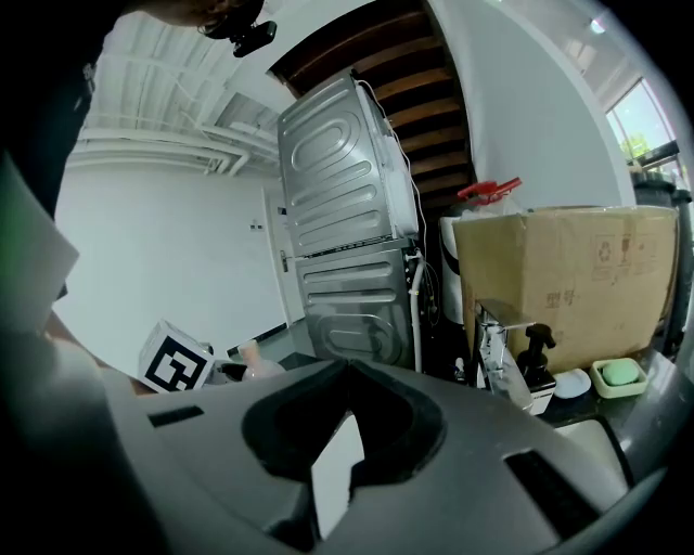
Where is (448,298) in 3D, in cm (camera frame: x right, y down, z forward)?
(72.2, 14.9, 107.9)

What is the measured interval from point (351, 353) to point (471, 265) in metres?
0.579

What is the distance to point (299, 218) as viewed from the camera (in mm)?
687

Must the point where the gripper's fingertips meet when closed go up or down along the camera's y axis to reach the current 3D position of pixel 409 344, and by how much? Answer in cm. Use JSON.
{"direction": "down", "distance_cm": 18.9}

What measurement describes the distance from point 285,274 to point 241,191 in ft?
4.320

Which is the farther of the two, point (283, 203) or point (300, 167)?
point (283, 203)

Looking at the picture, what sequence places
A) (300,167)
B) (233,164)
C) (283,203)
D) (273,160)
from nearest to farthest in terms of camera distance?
(300,167), (233,164), (273,160), (283,203)

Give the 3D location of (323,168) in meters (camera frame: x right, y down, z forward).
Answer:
(-0.101, -0.439, 0.581)

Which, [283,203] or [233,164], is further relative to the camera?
[283,203]

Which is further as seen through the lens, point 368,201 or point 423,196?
point 423,196

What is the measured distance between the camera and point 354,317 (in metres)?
0.649

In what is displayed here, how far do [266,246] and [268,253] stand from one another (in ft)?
0.310

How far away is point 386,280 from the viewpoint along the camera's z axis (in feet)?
1.820

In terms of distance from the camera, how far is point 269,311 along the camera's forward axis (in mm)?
2066

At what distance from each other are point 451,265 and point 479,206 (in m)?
0.713

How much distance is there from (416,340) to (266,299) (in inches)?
79.35

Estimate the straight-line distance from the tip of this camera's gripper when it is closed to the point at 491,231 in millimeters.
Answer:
322

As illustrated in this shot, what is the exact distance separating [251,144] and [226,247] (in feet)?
3.942

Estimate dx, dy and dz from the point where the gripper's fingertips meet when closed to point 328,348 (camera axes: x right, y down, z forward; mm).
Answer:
(-95, 292, 654)

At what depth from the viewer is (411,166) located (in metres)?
1.484

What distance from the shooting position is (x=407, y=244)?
1.635ft

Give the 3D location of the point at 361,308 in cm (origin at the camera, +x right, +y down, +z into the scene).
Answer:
(5.0, 11.7, 62.5)

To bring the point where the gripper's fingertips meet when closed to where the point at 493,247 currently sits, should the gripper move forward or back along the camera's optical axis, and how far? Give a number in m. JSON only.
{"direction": "forward", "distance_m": 0.128}

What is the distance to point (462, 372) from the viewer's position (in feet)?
2.209

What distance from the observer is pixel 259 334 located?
1.908 m

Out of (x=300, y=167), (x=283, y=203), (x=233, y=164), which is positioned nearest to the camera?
(x=300, y=167)

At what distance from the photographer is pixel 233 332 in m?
1.632
